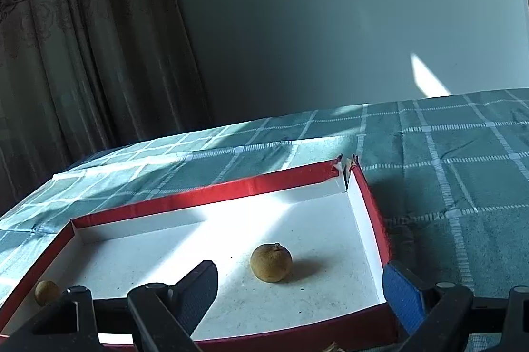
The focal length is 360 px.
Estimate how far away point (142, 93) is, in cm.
118.0
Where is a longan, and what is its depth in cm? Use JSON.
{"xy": [271, 262], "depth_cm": 24.3}
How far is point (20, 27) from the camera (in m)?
0.736
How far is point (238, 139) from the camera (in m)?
0.591
